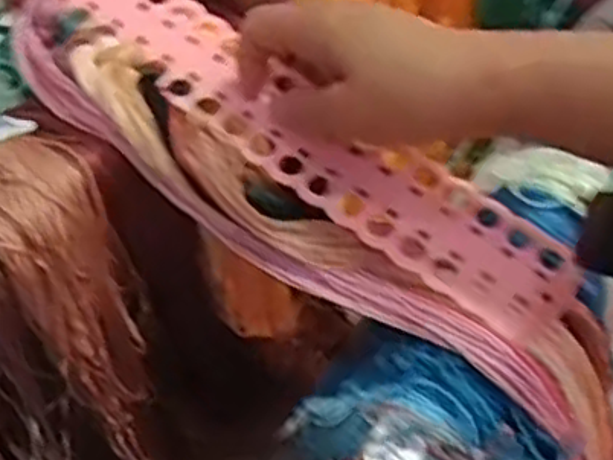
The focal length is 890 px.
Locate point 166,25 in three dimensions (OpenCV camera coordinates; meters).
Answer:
(-0.065, -0.095, 0.412)

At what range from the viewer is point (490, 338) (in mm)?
343

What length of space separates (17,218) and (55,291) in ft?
0.112

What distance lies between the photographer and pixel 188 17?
0.418m

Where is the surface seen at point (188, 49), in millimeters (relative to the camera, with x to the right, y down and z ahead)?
(-54, -83, 405)

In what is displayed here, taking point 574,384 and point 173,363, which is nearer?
point 574,384

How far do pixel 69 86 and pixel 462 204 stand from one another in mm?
175

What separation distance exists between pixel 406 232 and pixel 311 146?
5.5 centimetres

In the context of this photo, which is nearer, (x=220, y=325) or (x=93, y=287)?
(x=93, y=287)

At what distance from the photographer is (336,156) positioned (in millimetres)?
384

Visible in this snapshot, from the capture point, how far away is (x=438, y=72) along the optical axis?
1.083ft

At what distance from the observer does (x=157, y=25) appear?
411 mm

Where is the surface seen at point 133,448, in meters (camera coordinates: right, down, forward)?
(-0.080, 0.101, 0.409)

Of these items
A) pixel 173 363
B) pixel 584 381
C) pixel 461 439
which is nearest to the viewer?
pixel 461 439

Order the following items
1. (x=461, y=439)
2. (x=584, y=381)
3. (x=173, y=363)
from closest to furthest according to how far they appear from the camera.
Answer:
(x=461, y=439) < (x=584, y=381) < (x=173, y=363)

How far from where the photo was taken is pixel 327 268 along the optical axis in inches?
14.12

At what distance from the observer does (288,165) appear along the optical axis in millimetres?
381

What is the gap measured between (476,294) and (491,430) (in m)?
0.056

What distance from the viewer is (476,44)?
329 millimetres

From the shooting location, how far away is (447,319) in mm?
346

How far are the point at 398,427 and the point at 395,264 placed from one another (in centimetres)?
7.6

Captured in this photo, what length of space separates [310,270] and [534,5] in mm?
468

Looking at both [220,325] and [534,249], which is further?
[220,325]
